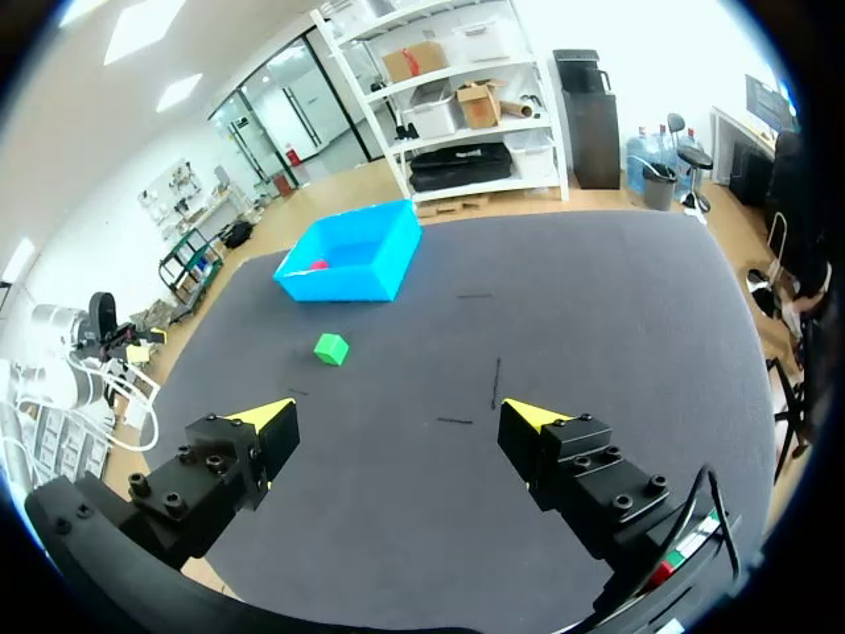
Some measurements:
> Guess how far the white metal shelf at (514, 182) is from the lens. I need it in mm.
approx. 1594 millimeters
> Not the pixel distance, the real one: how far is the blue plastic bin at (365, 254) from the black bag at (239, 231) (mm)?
approx. 4088 millimeters
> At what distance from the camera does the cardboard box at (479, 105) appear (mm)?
approx. 1208 millimeters
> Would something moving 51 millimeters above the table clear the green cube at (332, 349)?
yes
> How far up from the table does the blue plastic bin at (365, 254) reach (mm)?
approx. 72 millimeters
